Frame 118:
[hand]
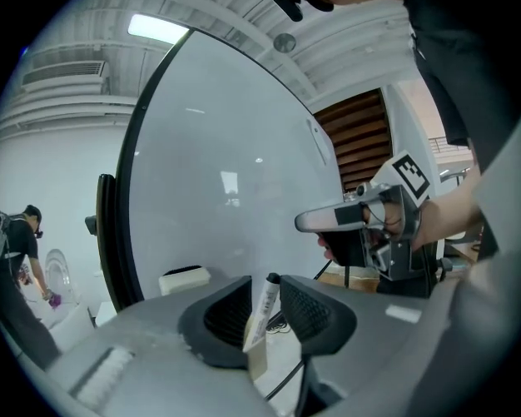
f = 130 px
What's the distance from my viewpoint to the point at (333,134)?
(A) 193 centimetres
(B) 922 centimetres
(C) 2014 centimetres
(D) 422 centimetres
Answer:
A
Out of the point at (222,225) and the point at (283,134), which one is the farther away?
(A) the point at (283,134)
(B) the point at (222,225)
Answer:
A
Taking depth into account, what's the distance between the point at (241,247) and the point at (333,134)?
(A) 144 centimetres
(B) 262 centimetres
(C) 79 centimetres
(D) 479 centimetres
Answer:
B
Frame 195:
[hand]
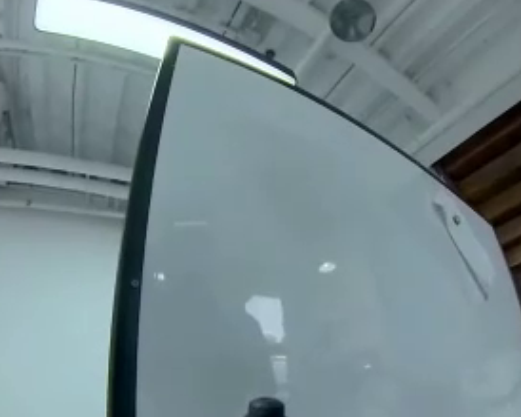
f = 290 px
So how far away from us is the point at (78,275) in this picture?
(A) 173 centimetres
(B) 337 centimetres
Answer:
A
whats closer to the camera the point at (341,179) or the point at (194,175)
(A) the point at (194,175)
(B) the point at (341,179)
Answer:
A
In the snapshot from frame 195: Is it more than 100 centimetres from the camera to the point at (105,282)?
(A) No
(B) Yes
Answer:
B
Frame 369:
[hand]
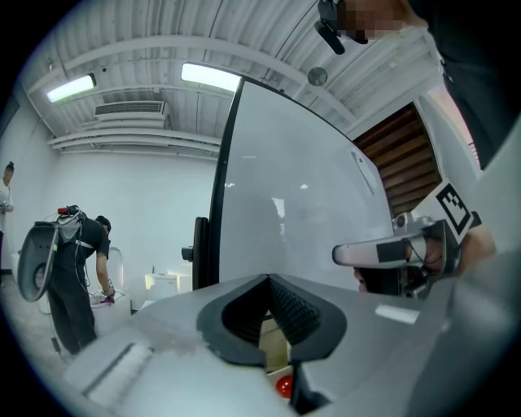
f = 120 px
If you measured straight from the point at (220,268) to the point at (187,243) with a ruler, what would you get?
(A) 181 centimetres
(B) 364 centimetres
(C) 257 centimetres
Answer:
A
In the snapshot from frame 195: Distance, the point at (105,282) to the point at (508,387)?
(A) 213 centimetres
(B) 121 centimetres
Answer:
A
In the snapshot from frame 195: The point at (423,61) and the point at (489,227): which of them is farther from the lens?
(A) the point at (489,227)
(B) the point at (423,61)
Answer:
B
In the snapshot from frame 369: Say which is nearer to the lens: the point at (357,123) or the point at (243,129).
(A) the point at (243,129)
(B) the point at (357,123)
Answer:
A
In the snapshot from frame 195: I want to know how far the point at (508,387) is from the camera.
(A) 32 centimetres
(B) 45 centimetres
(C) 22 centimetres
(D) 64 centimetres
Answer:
B
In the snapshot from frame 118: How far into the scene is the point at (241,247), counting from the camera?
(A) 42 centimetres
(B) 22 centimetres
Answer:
B
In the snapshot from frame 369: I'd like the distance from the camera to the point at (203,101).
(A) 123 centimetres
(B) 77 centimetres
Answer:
A
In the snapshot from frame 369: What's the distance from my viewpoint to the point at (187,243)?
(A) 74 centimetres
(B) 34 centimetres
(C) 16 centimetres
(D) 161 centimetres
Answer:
D
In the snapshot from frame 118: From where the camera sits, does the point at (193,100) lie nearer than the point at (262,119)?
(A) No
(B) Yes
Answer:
B
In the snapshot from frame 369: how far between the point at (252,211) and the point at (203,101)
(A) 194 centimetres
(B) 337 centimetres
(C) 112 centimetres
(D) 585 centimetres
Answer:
A
